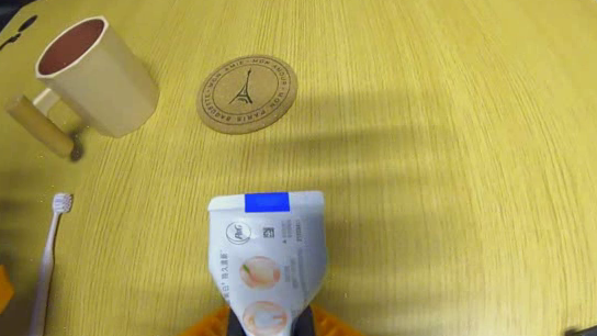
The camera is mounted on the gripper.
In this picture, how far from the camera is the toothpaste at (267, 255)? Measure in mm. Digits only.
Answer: 125
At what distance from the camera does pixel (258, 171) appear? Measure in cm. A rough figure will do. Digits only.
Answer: 24
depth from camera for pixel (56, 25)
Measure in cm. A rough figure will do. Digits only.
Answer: 46
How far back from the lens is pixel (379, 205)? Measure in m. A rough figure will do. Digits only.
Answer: 0.21
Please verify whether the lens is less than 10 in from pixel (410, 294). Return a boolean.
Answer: True
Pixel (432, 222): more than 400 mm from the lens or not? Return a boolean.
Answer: False
